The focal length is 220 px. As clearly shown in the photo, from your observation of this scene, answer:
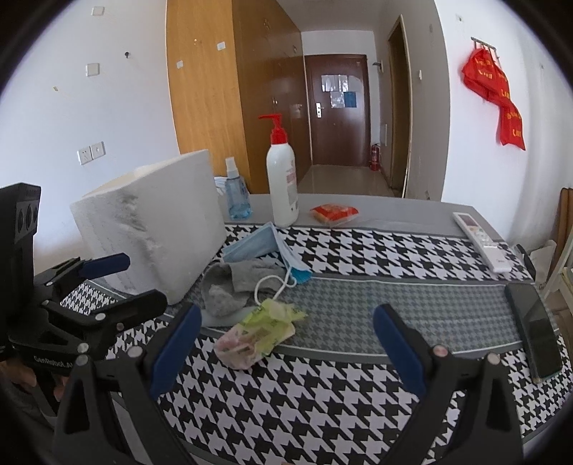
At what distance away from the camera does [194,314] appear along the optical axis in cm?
10.0

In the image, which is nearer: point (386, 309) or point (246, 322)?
point (386, 309)

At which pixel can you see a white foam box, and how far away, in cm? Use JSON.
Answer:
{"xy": [150, 222], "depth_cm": 19.9}

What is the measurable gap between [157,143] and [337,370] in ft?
5.369

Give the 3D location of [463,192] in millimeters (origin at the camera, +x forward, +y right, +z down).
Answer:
(1001, 1086, -312)

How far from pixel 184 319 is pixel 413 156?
2048 millimetres

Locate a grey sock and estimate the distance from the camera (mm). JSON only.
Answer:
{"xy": [236, 283], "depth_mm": 242}

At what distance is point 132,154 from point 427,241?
1.513m

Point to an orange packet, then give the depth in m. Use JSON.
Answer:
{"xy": [333, 214], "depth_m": 0.378}

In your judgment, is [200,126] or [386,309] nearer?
[386,309]

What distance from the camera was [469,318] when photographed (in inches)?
7.14

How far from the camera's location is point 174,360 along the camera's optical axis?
0.238ft

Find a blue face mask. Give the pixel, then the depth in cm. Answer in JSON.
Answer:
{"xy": [265, 247], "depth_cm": 32.4}

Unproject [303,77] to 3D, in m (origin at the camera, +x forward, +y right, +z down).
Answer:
(2.762, 0.267, -2.645)

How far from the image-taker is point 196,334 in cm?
9.7

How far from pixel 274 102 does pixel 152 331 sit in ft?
6.805

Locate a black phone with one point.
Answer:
(537, 333)

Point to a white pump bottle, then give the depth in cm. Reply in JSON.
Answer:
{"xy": [283, 182], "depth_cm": 35.0}

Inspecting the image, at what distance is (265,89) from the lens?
1493 mm

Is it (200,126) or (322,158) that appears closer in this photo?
(200,126)

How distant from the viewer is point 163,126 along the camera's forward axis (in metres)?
1.236

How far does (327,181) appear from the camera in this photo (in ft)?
9.449

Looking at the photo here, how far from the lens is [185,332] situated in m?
0.088
